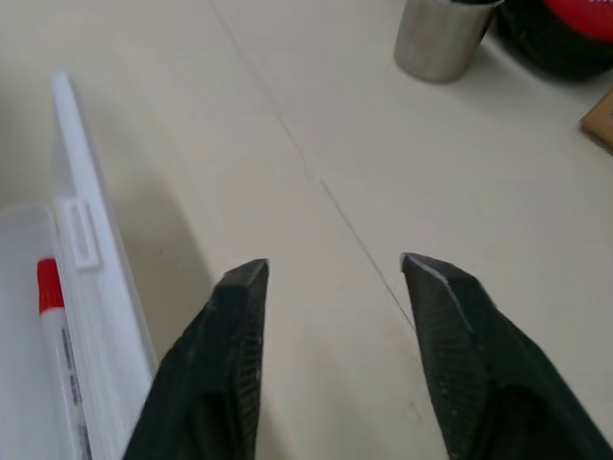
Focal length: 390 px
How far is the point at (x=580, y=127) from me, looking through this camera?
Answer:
Roughly 33 centimetres from the viewpoint.
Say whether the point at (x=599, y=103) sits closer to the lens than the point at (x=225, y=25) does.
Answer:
Yes
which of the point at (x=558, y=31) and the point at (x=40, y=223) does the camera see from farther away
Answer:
That's the point at (x=558, y=31).
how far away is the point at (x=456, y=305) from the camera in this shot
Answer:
It's 7 centimetres away.
